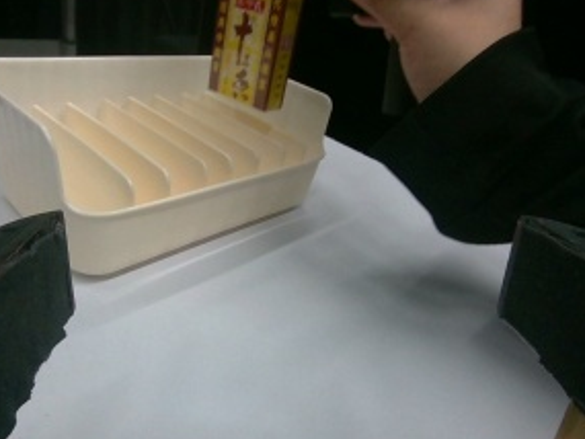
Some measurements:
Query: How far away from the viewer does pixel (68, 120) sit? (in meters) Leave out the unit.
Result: 0.302
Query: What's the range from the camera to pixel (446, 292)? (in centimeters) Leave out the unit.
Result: 33.3
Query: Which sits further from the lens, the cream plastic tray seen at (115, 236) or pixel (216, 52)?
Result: pixel (216, 52)
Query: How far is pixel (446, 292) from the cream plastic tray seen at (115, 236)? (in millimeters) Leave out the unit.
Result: 232
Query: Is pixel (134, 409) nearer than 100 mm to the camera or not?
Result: no
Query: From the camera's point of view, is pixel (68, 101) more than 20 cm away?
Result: yes
